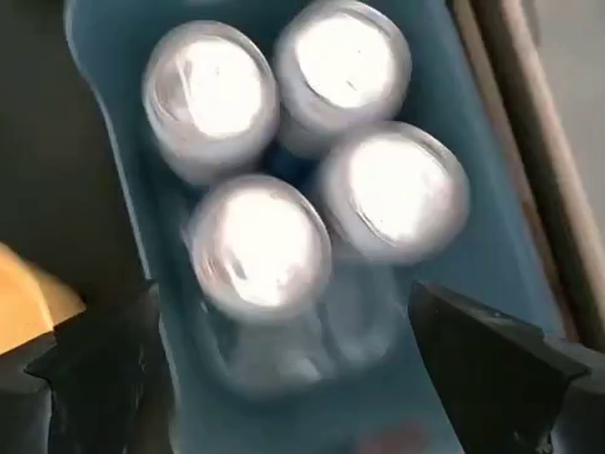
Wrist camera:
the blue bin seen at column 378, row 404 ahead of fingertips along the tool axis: 13.2 cm.
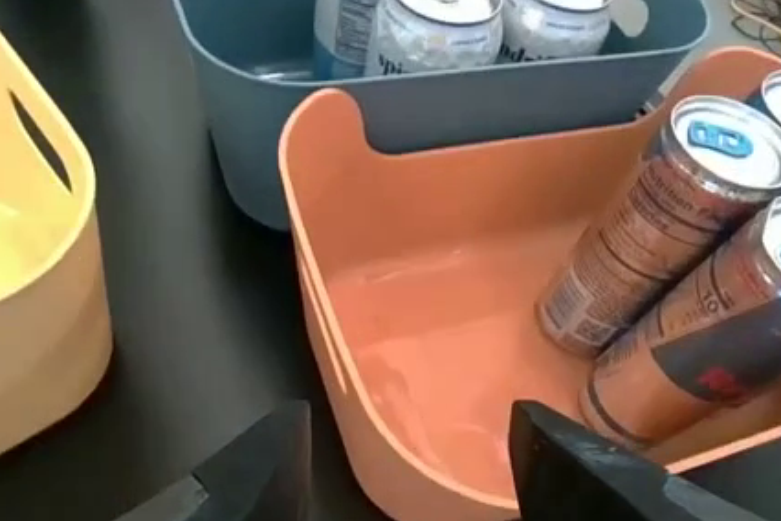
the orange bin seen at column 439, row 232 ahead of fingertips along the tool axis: 24.1 cm.
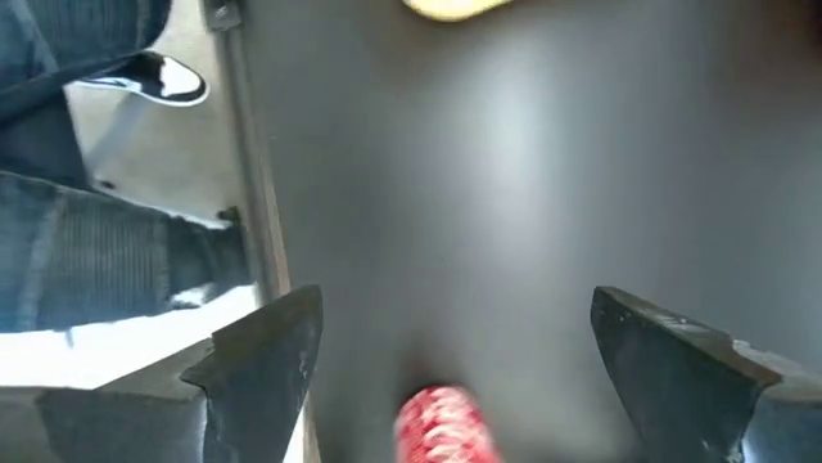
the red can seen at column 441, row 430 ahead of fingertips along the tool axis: 11.3 cm.
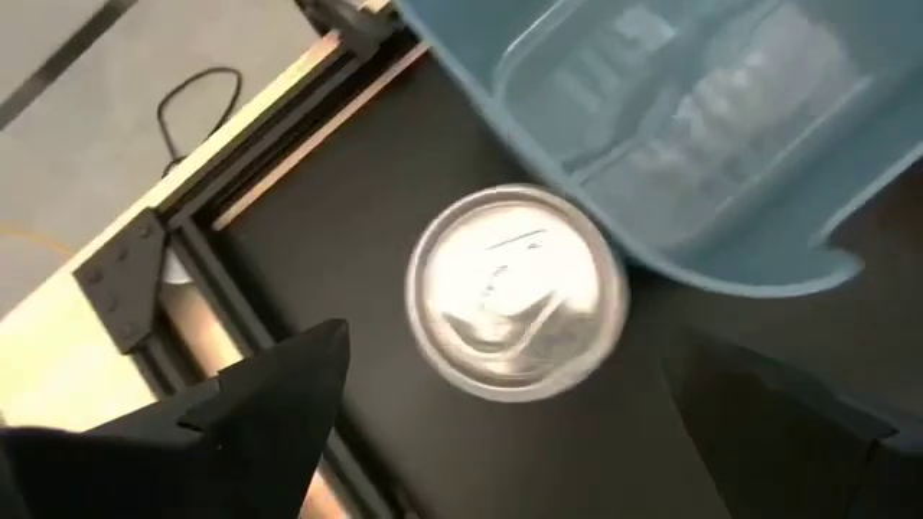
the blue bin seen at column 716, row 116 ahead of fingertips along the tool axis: 15.4 cm.
